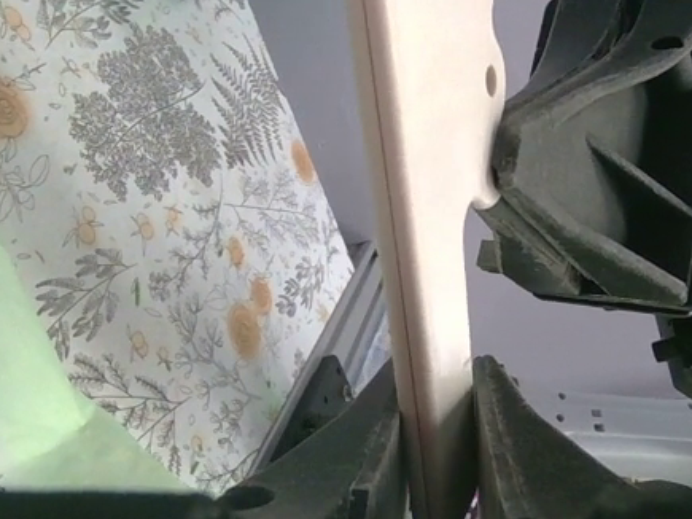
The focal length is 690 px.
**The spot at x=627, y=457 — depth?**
about 43.9cm

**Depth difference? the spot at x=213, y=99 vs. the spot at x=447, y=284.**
about 40.6cm

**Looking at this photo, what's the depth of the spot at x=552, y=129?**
about 13.2cm

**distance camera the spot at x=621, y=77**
about 15.0cm

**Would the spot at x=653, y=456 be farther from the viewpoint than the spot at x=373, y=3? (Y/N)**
Y

